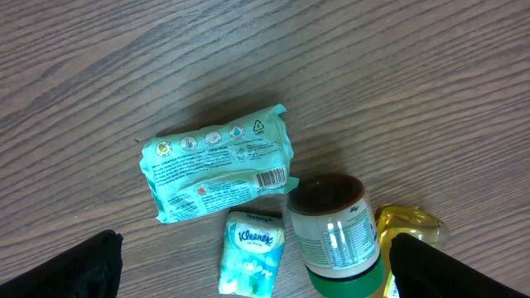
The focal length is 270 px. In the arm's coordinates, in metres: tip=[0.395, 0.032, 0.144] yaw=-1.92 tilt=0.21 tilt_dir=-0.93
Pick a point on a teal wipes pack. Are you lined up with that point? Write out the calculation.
Teal wipes pack: at (254, 237)
Going straight down, the gripper lands at: (245, 151)
Gap right in the image: about 0.007 m
Gap up in the image: about -0.075 m
Image right, in the arm's axes = (cos(yaw), sin(yaw)) = (cos(-1.92), sin(-1.92)) = (-0.342, -0.940)
Image up, in the arm's axes = (-sin(yaw), cos(yaw)) = (0.940, -0.342)
Move = gap right * image right + gap up * image up = 0.007 * (-0.342, -0.940) + (-0.075) * (0.940, -0.342) = (-0.073, 0.019) m
Goal = tip + move = (0.395, 0.032) + (-0.073, 0.019) = (0.322, 0.051) m
Length of the move = sqrt((-0.073)^2 + 0.019^2) = 0.075 m
Lined up (within 0.02 m)? 0.075 >= 0.02, so no
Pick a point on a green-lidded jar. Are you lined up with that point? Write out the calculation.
Green-lidded jar: at (328, 205)
Going straight down, the gripper lands at: (245, 151)
Gap right in the image: about 0.060 m
Gap up in the image: about -0.034 m
Image right, in the arm's axes = (cos(yaw), sin(yaw)) = (cos(-1.92), sin(-1.92)) = (-0.342, -0.940)
Image up, in the arm's axes = (-sin(yaw), cos(yaw)) = (0.940, -0.342)
Move = gap right * image right + gap up * image up = 0.060 * (-0.342, -0.940) + (-0.034) * (0.940, -0.342) = (-0.052, -0.045) m
Goal = tip + move = (0.395, 0.032) + (-0.052, -0.045) = (0.343, -0.013) m
Length of the move = sqrt((-0.052)^2 + (-0.045)^2) = 0.069 m
Lined up (within 0.02 m)? 0.069 >= 0.02, so no
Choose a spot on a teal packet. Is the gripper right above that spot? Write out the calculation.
Teal packet: at (216, 165)
Going straight down, the gripper lands at: (245, 151)
Gap right in the image: about -0.022 m
Gap up in the image: about -0.011 m
Image right, in the arm's axes = (cos(yaw), sin(yaw)) = (cos(-1.92), sin(-1.92)) = (-0.342, -0.940)
Image up, in the arm's axes = (-sin(yaw), cos(yaw)) = (0.940, -0.342)
Move = gap right * image right + gap up * image up = -0.022 * (-0.342, -0.940) + (-0.011) * (0.940, -0.342) = (-0.003, 0.024) m
Goal = tip + move = (0.395, 0.032) + (-0.003, 0.024) = (0.392, 0.056) m
Length of the move = sqrt((-0.003)^2 + 0.024^2) = 0.024 m
Lined up (within 0.02 m)? 0.024 >= 0.02, so no
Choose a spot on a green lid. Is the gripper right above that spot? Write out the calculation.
Green lid: at (339, 285)
Going straight down, the gripper lands at: (245, 151)
Gap right in the image: about 0.071 m
Gap up in the image: about -0.099 m
Image right, in the arm's axes = (cos(yaw), sin(yaw)) = (cos(-1.92), sin(-1.92)) = (-0.342, -0.940)
Image up, in the arm's axes = (-sin(yaw), cos(yaw)) = (0.940, -0.342)
Move = gap right * image right + gap up * image up = 0.071 * (-0.342, -0.940) + (-0.099) * (0.940, -0.342) = (-0.117, -0.033) m
Goal = tip + move = (0.395, 0.032) + (-0.117, -0.033) = (0.278, -0.001) m
Length of the move = sqrt((-0.117)^2 + (-0.033)^2) = 0.122 m
Lined up (within 0.02 m)? 0.122 >= 0.02, so no
